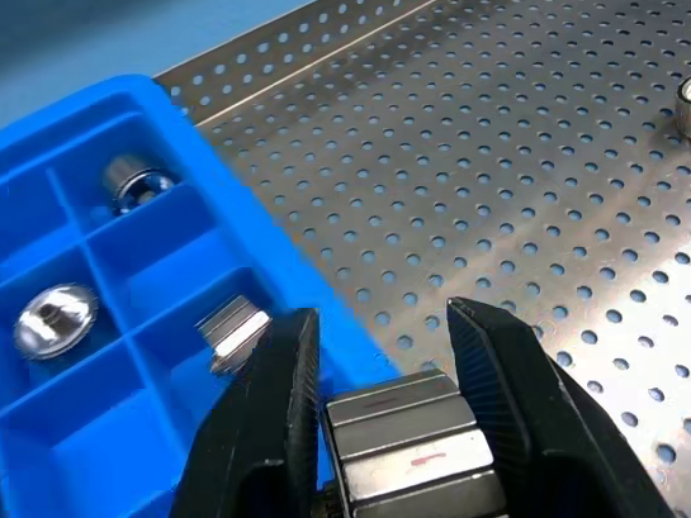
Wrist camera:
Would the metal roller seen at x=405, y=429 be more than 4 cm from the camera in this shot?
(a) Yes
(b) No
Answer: a
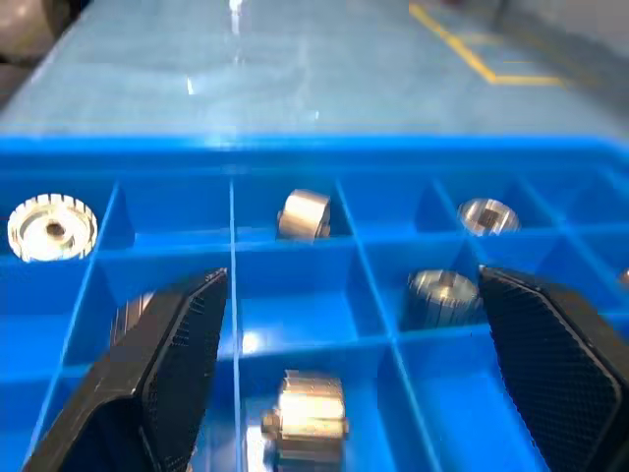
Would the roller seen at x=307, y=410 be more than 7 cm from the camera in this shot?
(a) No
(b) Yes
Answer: b
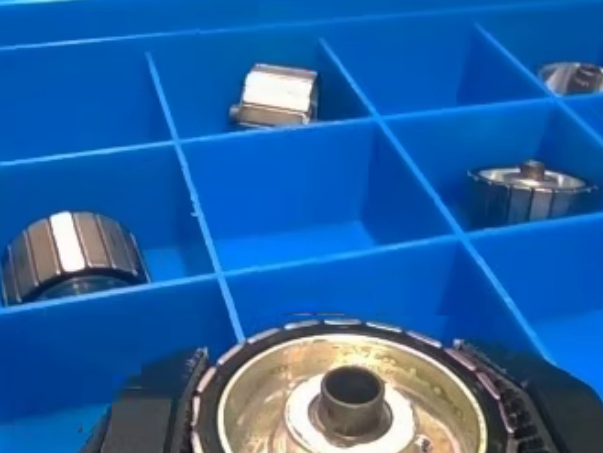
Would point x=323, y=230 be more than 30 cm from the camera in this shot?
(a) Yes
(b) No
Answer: b
